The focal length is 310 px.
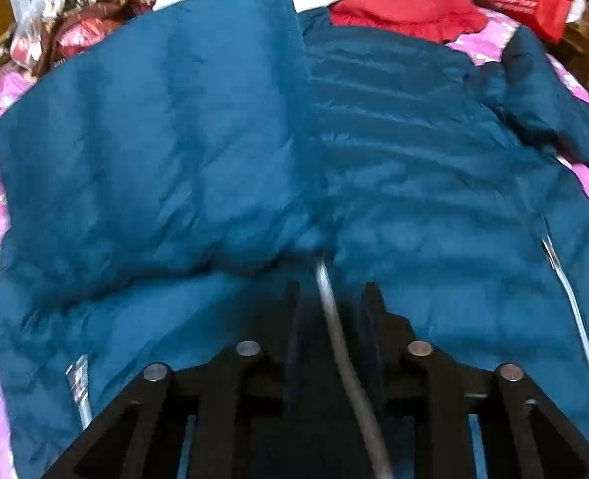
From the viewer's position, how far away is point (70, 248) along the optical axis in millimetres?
139

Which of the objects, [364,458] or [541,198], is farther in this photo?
[541,198]

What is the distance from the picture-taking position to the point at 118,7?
472 mm

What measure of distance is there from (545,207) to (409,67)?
0.231 meters

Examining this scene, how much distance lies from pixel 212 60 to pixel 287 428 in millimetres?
195

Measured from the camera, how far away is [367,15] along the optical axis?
39.2cm

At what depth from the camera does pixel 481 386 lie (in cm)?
6.3

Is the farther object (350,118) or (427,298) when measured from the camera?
(350,118)

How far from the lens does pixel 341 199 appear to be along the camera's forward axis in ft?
0.705

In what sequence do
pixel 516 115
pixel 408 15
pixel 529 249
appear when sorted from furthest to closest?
pixel 408 15 → pixel 516 115 → pixel 529 249

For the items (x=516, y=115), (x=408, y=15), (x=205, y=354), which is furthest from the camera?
(x=408, y=15)

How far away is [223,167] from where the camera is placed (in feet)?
0.480

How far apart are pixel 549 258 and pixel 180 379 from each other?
0.246 meters

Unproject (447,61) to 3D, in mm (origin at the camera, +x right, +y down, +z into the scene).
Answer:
(197, -235, 317)

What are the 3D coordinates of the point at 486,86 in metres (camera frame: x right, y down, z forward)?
(0.220, -0.177, 0.271)

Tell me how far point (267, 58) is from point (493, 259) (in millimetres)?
190

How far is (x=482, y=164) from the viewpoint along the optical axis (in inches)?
8.91

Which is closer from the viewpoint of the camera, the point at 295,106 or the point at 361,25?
the point at 295,106

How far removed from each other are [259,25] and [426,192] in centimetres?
16.2

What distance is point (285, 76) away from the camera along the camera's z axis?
5.97 inches

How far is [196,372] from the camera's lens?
77 millimetres

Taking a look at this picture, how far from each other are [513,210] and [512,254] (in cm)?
4.4

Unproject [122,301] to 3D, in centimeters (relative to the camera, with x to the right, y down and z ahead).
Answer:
(-11.1, 4.0, 17.2)
